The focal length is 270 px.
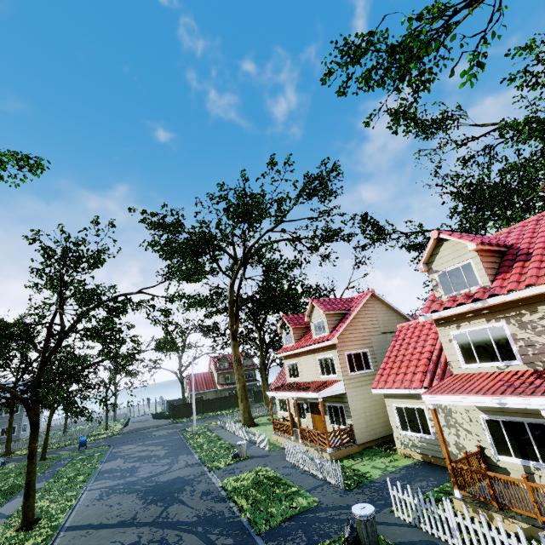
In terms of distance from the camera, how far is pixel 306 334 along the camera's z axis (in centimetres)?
2247

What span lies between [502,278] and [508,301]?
0.88 metres

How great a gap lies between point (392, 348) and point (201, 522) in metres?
12.7

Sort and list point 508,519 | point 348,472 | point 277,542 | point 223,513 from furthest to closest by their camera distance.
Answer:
point 348,472, point 223,513, point 277,542, point 508,519

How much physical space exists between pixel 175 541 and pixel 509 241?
17.3 meters

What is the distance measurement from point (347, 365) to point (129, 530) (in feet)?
43.0

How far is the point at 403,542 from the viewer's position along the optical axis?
7848 millimetres

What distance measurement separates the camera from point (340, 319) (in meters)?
19.0

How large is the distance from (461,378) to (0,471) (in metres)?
37.8

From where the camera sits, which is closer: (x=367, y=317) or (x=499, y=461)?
(x=499, y=461)

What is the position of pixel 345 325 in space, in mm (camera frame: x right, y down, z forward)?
(4822, 3525, 18047)

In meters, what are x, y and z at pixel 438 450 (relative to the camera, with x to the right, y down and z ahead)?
(7.44, 8.01, 12.24)

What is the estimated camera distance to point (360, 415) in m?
16.4

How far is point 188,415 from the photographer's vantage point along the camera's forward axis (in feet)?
146

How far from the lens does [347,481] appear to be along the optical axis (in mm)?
12086

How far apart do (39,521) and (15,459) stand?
25907mm

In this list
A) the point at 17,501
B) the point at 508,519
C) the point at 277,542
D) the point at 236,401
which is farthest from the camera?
the point at 236,401

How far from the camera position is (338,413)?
682 inches

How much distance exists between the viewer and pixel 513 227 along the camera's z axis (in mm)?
12281

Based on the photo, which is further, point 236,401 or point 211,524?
point 236,401

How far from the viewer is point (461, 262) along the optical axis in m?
10.6

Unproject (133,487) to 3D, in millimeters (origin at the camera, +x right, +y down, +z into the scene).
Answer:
(-8131, 12557, 15914)

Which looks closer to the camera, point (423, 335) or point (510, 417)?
point (510, 417)
